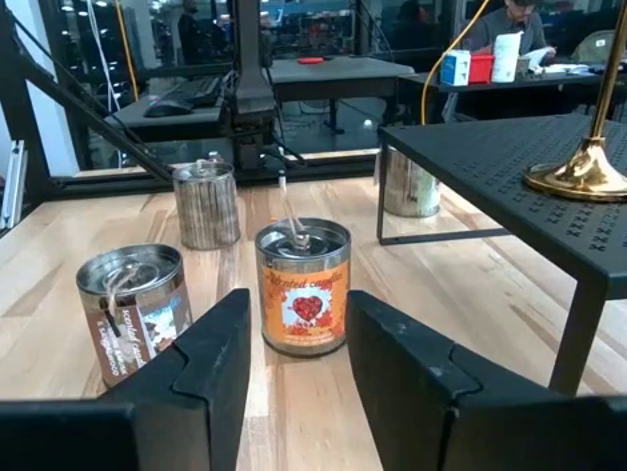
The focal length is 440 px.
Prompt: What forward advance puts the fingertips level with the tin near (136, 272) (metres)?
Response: To be level with the tin near (136, 272), the gripper must still advance 0.188 m.

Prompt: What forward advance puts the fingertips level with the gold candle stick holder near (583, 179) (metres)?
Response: To be level with the gold candle stick holder near (583, 179), the gripper must still advance 0.158 m.

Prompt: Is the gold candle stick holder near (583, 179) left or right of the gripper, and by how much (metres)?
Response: Lining my fingers up with the gold candle stick holder near (583, 179) takes a sideways move of 0.181 m to the right.

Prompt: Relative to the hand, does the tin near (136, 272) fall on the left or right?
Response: With the gripper as reference, the tin near (136, 272) sits to the left.

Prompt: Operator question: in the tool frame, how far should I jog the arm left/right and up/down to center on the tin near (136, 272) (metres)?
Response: The sideways and vertical offset from the gripper's axis to the tin near (136, 272) is 0.103 m to the left and 0.081 m down.

